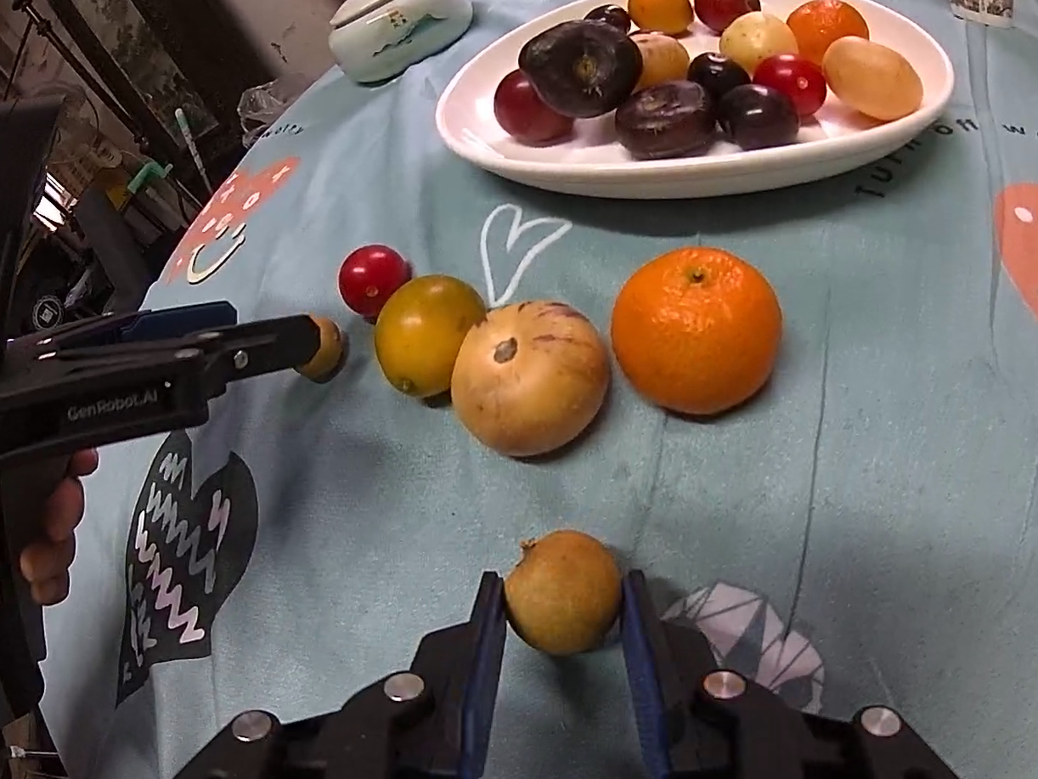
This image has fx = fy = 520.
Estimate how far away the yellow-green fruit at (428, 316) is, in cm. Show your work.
Actual size ≈ 4.0 cm
Endpoints: (394, 388), (449, 276)
Size in pixels = √((449 − 394)² + (388 − 276)²) = 125 px
Depth = focal length × actual size / size in pixels = 520 × 4.0 / 125 = 16.6 cm
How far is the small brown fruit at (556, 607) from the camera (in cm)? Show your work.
Actual size ≈ 2.8 cm
Endpoints: (542, 652), (582, 532)
Size in pixels = √((582 − 542)² + (652 − 532)²) = 126 px
Depth = focal length × actual size / size in pixels = 520 × 2.8 / 126 = 11.6 cm
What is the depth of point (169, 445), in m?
0.228
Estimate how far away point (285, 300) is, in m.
0.232
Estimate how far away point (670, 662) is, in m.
0.085
